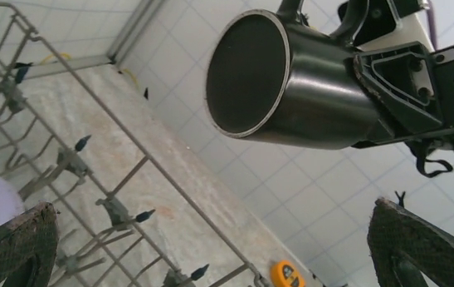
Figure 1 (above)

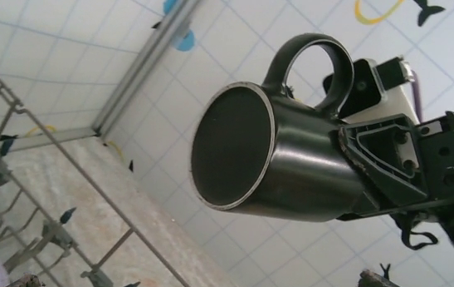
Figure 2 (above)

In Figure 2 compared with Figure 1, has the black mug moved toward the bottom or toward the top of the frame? toward the bottom
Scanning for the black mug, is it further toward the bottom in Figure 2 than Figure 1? yes
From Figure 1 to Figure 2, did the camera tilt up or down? up
